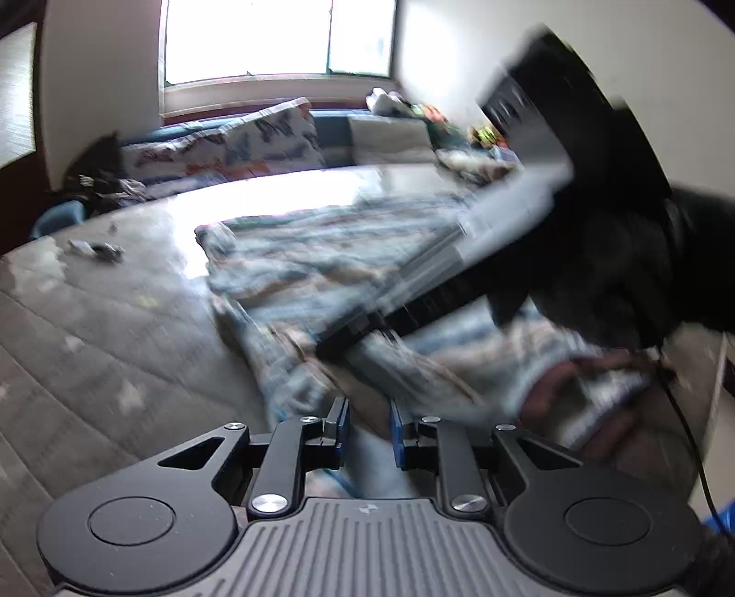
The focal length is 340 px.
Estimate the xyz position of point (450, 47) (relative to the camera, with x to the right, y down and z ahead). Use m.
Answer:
(0.633, -2.136, 1.967)

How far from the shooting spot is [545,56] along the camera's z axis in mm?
86

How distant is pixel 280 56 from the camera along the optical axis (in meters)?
2.14

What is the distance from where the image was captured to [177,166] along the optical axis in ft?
4.78

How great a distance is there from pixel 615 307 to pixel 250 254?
1.075 feet

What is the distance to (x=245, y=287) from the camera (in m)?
0.28

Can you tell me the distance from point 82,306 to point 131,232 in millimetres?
207

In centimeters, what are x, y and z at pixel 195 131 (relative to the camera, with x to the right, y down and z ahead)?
(-108.0, -118.4, 167.5)

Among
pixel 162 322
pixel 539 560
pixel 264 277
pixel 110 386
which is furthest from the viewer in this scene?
pixel 264 277

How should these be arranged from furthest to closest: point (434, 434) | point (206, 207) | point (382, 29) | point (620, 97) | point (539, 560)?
1. point (382, 29)
2. point (620, 97)
3. point (206, 207)
4. point (434, 434)
5. point (539, 560)

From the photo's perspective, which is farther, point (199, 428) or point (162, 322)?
point (162, 322)

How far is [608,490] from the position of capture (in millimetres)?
52

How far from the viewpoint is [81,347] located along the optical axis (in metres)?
0.20

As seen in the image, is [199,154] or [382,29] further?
[382,29]

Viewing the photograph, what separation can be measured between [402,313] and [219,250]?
274 millimetres

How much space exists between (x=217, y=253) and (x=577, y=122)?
1.111 ft

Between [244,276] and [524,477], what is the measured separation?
288 millimetres

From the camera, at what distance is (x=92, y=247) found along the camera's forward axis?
13.95 inches

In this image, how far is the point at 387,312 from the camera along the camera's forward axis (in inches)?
5.54

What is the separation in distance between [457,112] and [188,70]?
7.006 ft

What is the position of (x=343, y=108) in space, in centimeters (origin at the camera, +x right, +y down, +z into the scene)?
(-22.6, -186.1, 255.1)

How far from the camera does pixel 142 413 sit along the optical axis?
170mm

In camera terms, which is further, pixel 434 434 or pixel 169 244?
pixel 169 244
